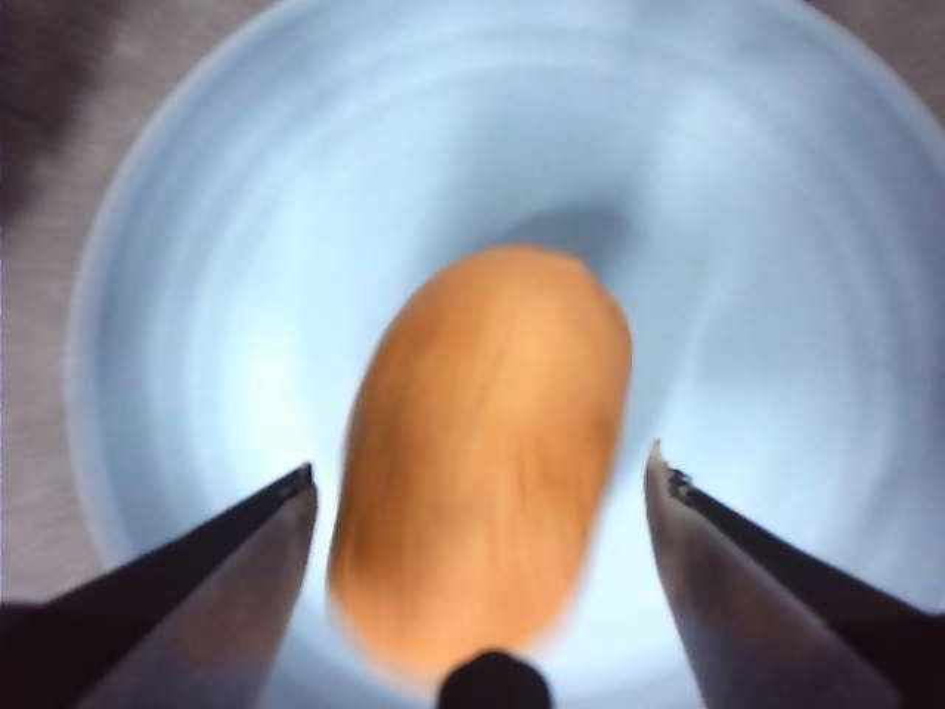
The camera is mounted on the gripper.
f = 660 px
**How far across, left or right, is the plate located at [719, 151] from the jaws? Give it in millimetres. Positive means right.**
52

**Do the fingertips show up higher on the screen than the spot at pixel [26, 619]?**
yes

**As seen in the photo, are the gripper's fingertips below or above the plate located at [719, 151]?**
below

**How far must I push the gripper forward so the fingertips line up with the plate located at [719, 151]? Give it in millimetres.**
37

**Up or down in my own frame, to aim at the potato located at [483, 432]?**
up

